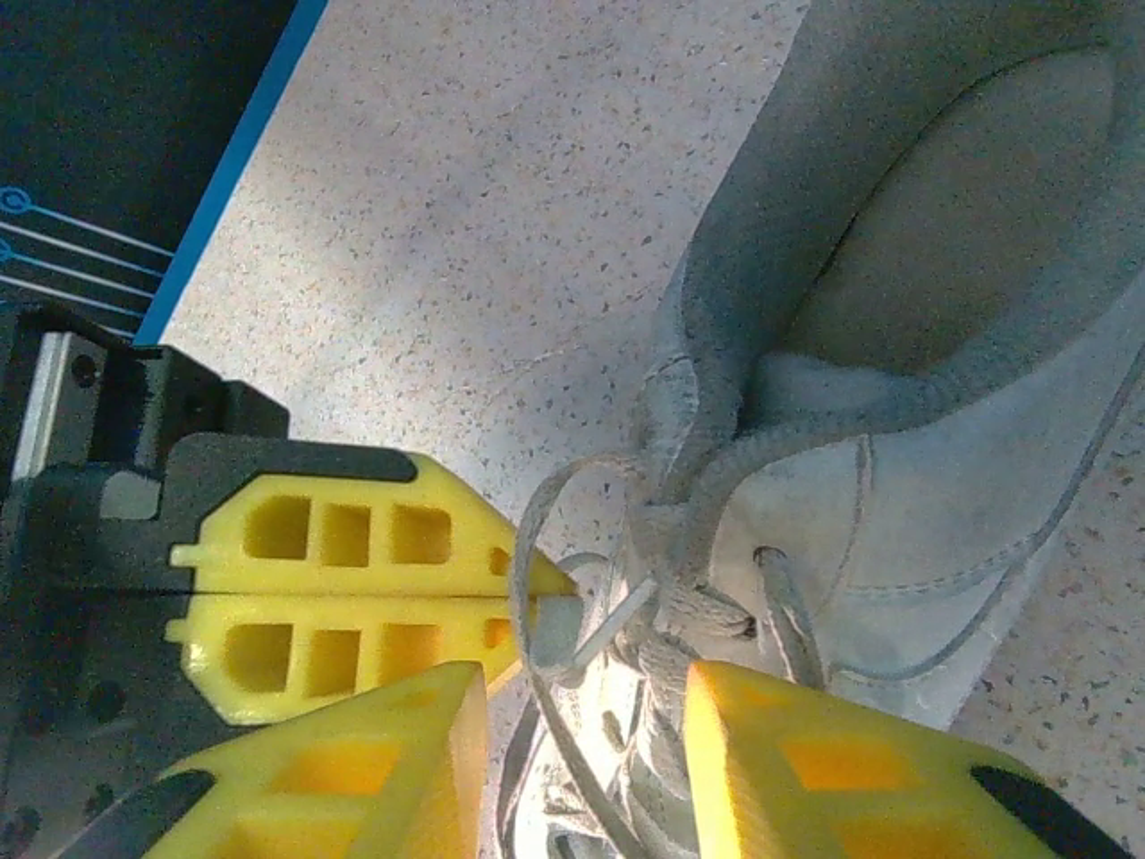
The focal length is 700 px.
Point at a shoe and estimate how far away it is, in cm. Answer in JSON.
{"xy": [900, 326], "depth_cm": 17.2}
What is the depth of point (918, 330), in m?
0.172
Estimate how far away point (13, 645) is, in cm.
10.5
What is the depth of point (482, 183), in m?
0.303
